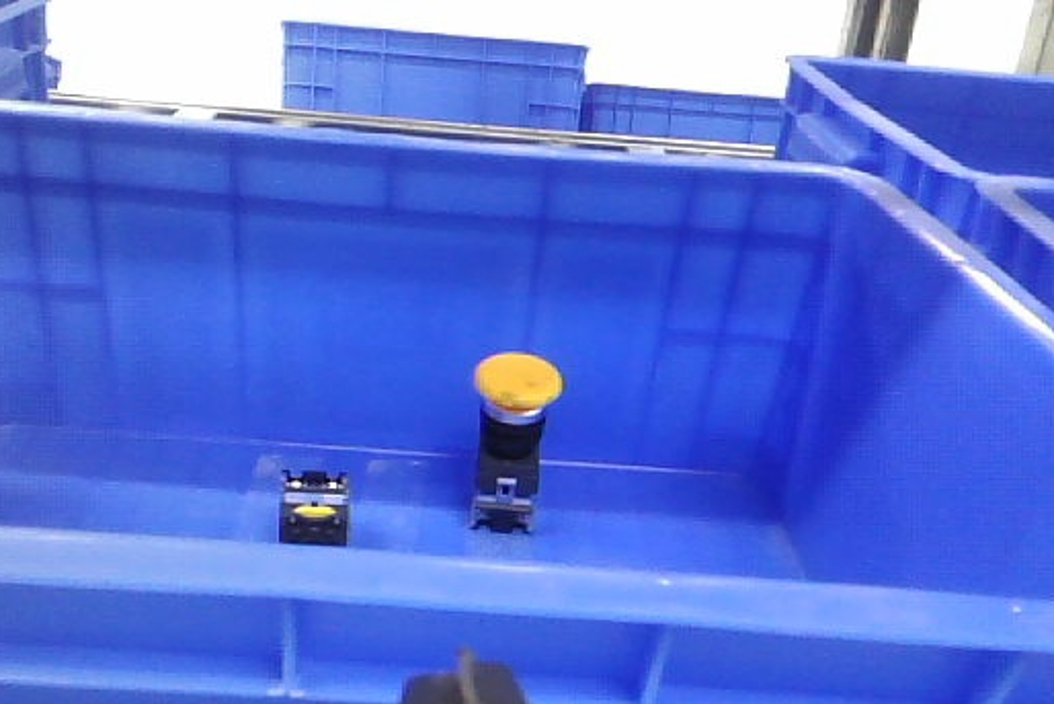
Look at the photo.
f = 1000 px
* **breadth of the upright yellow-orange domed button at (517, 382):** 37 mm.
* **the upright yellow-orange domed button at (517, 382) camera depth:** 420 mm.
